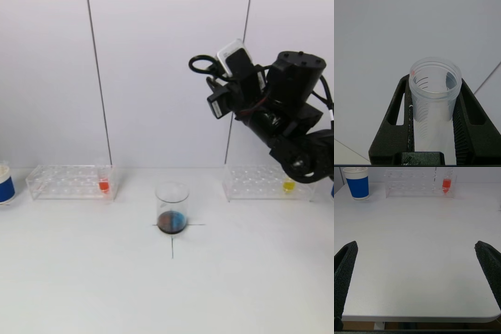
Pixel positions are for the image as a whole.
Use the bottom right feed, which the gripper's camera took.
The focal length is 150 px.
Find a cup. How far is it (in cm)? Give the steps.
Location: (358, 183)
Edge pixels: (347, 183), (368, 182)
Size in pixels = √((368 - 347)² + (183 - 182)²) = 21 px
Actual size ≈ 6.6 cm
Distance = focal length × actual size / size in pixels = 150 × 6.6 / 21 = 47.1 cm
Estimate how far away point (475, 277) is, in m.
0.260
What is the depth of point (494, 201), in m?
0.501
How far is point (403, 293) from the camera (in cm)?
23.6
